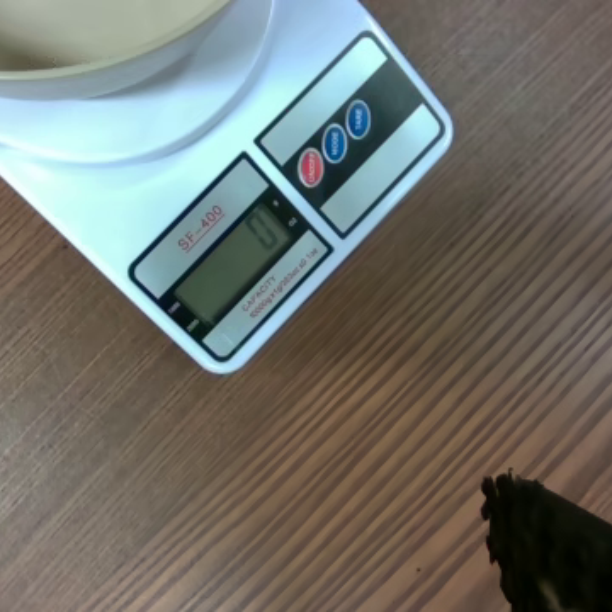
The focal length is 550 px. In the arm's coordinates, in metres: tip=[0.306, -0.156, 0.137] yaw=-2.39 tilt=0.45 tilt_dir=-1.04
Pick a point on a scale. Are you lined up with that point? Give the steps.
Scale: at (216, 177)
Spot straight below the gripper: (208, 376)
Error right in the picture ≈ 0.001 m
Error up in the picture ≈ 0.083 m
Picture right, in the arm's axes = (cos(yaw), sin(yaw)) = (cos(-2.39), sin(-2.39)) = (-0.731, -0.683)
Picture up, in the arm's axes = (-sin(yaw), cos(yaw)) = (0.683, -0.731)
Move = error right * picture right + error up * picture up = 0.001 * (-0.731, -0.683) + 0.083 * (0.683, -0.731) = (0.056, -0.061) m
Goal = tip + move = (0.306, -0.156) + (0.056, -0.061) = (0.362, -0.217) m
Length of the move = sqrt(0.056^2 + (-0.061)^2) = 0.083 m
Lined up (within 0.02 m)? 0.083 >= 0.02, so no
